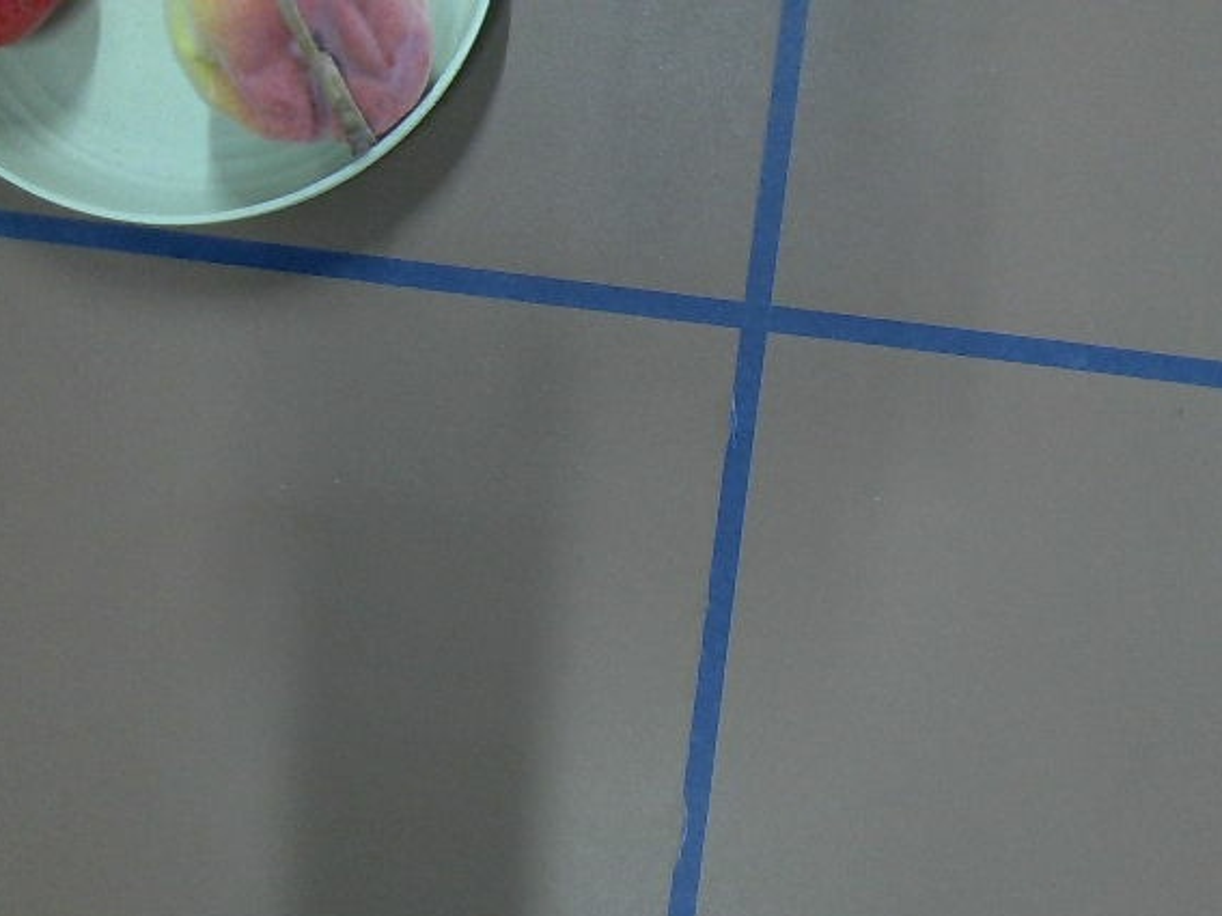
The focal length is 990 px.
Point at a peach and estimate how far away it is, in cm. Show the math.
Location: (300, 70)
Edge pixels: (188, 76), (427, 76)
Apparent span = 427 - 188 = 239 px
Actual span ≈ 7.6 cm
Distance = focal length · actual span / apparent span = 990 · 7.6 / 239 = 31.5 cm
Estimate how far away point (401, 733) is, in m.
0.38
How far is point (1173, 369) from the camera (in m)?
0.39
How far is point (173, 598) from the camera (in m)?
0.38
